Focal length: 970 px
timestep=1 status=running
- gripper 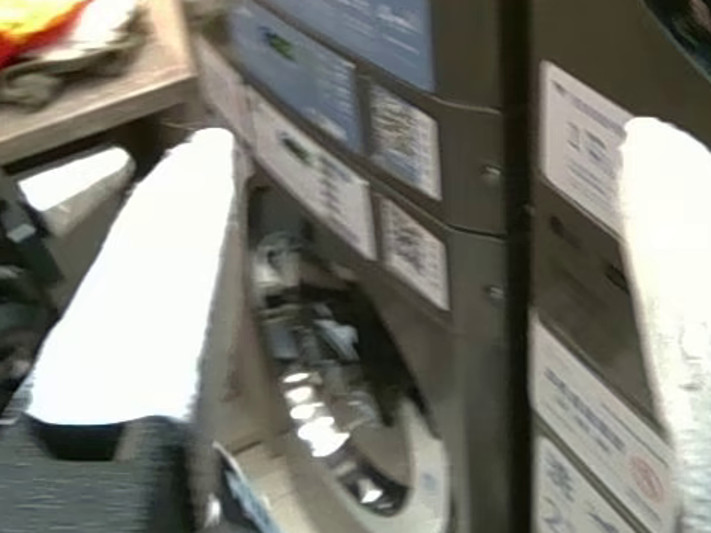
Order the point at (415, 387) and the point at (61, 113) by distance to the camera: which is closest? point at (415, 387)
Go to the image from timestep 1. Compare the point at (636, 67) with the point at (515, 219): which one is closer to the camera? point at (636, 67)
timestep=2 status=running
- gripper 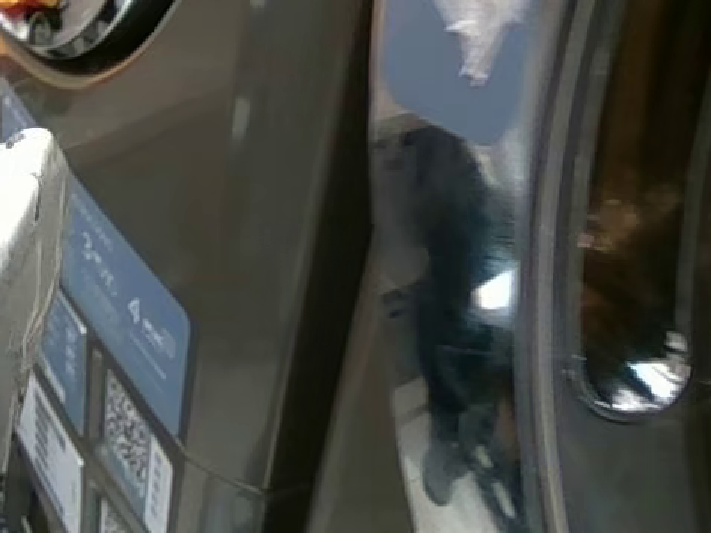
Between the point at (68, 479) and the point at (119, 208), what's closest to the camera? point at (119, 208)
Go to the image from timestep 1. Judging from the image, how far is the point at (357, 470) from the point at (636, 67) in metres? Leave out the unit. 0.97
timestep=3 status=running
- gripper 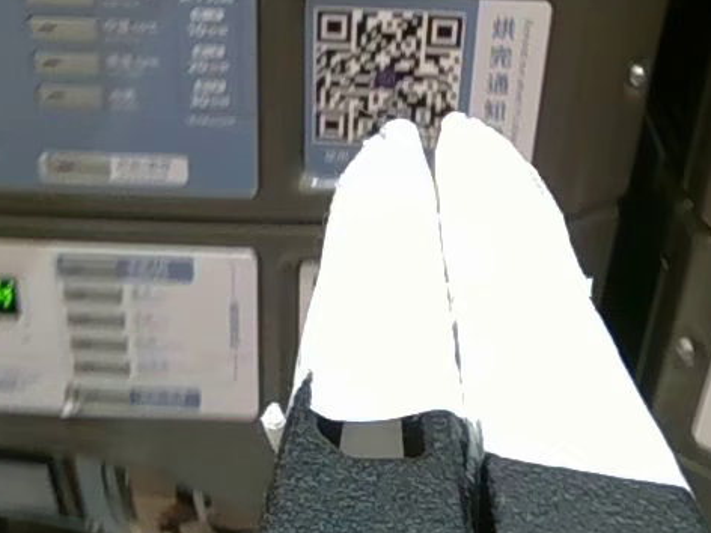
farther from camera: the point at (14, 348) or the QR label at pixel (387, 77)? point at (14, 348)
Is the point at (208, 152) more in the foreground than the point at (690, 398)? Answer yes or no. yes
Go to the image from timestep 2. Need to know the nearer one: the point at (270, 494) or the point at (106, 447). point at (270, 494)
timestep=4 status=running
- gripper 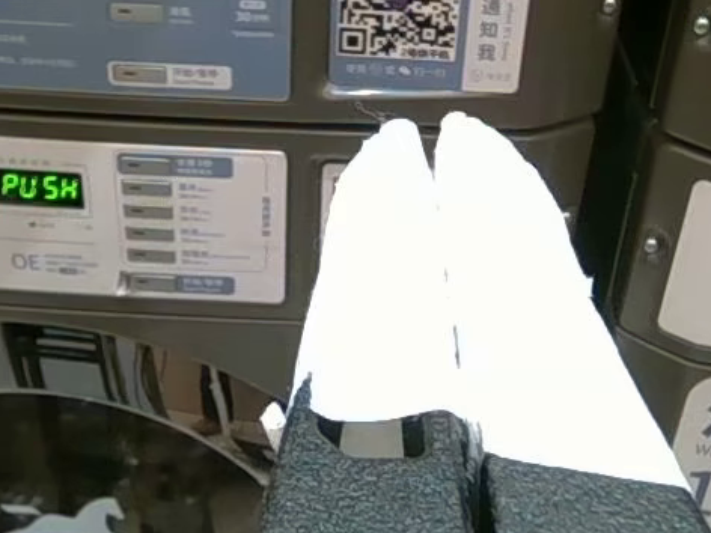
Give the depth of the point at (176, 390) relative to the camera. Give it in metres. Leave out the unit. 0.65
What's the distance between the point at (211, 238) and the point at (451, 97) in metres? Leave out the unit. 0.16
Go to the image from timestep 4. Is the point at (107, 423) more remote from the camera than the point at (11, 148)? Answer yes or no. yes
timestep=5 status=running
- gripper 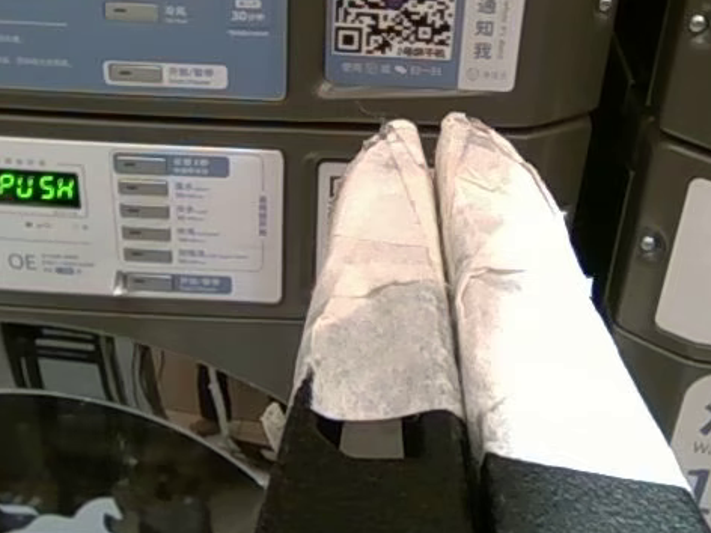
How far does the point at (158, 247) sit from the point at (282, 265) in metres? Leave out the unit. 0.07
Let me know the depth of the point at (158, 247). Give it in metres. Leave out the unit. 0.57
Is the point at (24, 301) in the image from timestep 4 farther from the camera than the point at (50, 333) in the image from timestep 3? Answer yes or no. yes
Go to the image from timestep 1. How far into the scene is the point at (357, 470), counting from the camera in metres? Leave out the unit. 1.42
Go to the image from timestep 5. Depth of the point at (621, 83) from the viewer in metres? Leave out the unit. 0.58
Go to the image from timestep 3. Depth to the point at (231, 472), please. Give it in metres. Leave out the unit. 0.54
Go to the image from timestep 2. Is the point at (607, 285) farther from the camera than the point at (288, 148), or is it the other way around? point at (288, 148)
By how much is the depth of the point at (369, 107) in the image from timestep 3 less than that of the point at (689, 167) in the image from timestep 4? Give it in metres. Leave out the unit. 0.12
